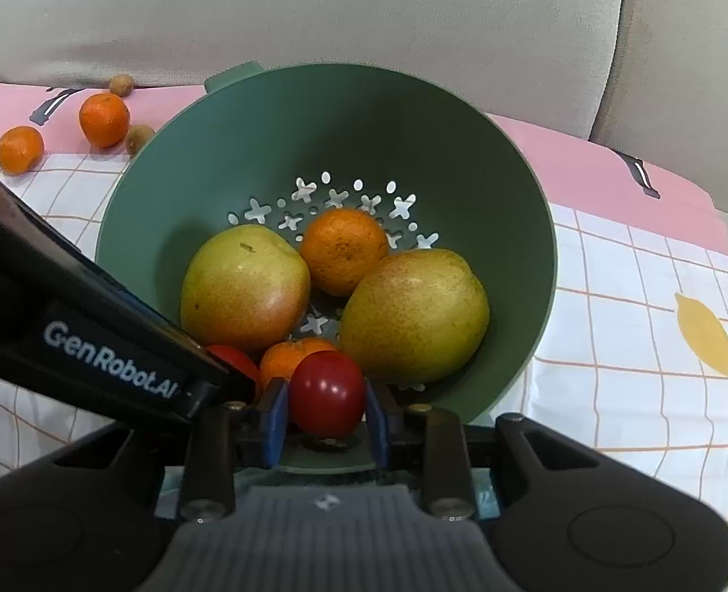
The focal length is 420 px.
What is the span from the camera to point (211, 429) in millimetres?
77

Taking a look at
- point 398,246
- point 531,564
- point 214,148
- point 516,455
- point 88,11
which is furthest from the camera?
point 88,11

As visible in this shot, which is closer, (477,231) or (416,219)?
(477,231)

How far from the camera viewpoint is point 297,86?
0.202 metres

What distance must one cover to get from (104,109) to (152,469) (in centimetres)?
30.1

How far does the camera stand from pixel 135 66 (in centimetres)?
33.7

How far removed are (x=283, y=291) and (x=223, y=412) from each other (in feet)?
0.301

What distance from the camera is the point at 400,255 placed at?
0.174 metres

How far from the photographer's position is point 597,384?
0.204 meters

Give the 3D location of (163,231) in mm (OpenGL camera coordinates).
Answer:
(-99, 32, -191)

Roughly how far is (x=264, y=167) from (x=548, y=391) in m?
0.200

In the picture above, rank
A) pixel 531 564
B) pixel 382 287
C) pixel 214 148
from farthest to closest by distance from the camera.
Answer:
pixel 214 148 → pixel 382 287 → pixel 531 564

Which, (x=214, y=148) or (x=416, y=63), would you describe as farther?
(x=416, y=63)

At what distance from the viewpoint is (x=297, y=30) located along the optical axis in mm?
311

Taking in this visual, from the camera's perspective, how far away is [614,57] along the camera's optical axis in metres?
0.291

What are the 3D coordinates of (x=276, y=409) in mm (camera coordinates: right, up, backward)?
(-21, -29, -101)

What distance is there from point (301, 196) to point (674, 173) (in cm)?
37.8

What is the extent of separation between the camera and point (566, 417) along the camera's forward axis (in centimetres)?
19.4

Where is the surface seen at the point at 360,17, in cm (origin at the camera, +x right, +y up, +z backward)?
(0.3, 23.5, -30.0)

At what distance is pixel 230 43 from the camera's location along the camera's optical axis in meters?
0.321

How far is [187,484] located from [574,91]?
1.335ft

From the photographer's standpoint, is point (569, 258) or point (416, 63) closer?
point (569, 258)

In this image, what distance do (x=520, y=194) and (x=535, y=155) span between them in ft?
0.534
